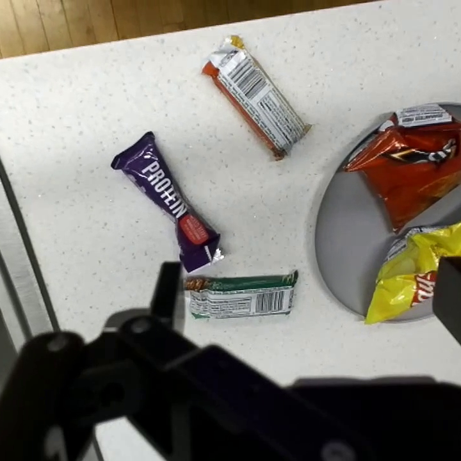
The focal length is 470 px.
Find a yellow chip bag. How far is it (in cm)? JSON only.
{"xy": [406, 277], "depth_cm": 52.2}
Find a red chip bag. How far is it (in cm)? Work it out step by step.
Position in the image: (420, 154)
Edges: (374, 192), (460, 121)
Apparent size = sqrt((460 - 374)**2 + (192 - 121)**2) = 112 px
Physical size ~ 10.4 cm
Distance from the camera = focal length * physical size / apparent size = 470 * 10.4 / 112 = 43.6 cm
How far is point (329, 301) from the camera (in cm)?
56.2
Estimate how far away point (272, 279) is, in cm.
52.3
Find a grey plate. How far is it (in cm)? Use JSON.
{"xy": [353, 231], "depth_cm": 53.0}
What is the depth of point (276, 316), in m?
0.55
